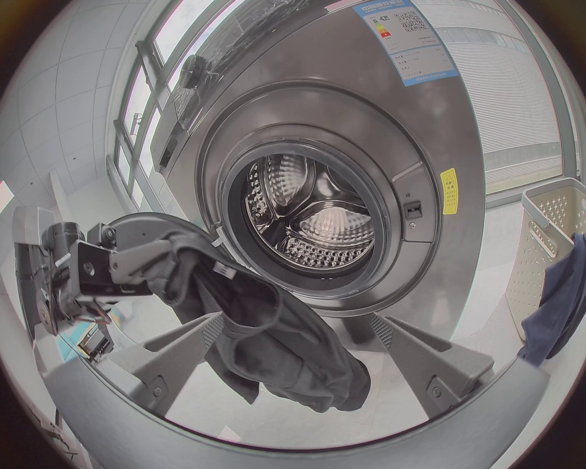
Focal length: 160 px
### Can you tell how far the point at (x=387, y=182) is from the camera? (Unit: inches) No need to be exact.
About 7 in from the camera.

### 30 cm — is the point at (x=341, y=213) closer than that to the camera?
No.

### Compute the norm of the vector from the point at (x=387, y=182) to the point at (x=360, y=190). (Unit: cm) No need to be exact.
Somewhere around 3 cm.

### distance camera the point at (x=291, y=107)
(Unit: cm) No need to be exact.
16 cm from the camera.

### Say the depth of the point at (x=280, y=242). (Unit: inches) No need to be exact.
Somewhere near 23 in.

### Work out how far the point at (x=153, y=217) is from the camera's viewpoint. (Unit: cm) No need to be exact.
Roughly 28 cm from the viewpoint.

